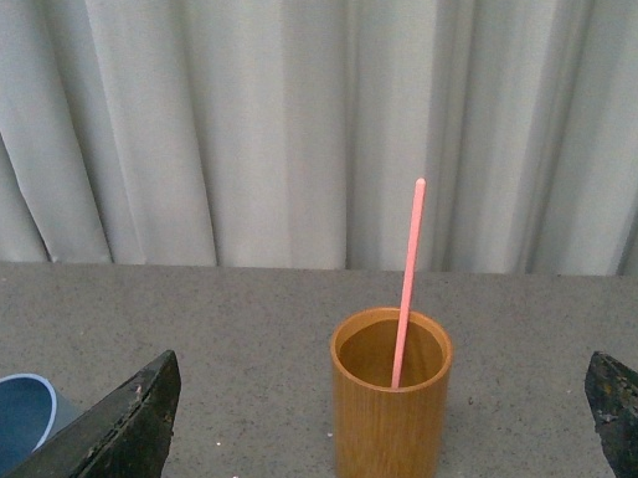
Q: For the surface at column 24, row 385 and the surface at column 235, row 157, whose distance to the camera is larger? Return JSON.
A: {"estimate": "surface at column 235, row 157"}
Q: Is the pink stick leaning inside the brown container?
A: Yes, the pink stick is leaning inside the brown container.
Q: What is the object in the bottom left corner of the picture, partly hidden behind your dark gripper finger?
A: It is a blue cup, with only part of it in view.
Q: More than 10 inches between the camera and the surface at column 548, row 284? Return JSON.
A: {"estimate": true}
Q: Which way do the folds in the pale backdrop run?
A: The folds in the backdrop run vertically, from top to bottom.
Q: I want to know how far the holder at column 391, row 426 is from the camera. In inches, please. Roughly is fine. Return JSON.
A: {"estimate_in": 12}
